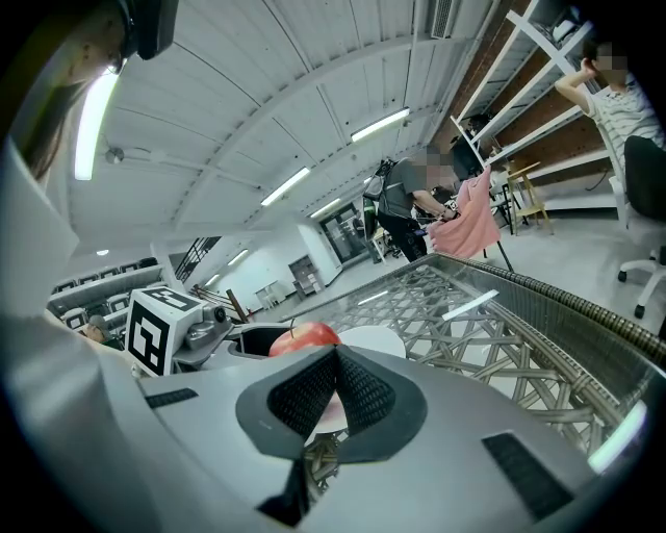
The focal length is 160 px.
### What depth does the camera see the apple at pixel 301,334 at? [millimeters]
Roughly 142 mm.

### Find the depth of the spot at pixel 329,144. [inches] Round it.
Its depth is about 110 in.

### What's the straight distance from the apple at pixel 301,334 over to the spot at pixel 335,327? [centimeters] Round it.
My estimate is 21 cm.

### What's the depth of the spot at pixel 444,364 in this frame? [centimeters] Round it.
Roughly 12 cm.

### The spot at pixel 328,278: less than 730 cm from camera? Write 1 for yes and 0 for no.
1

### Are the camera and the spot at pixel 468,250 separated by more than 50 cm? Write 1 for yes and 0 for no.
1

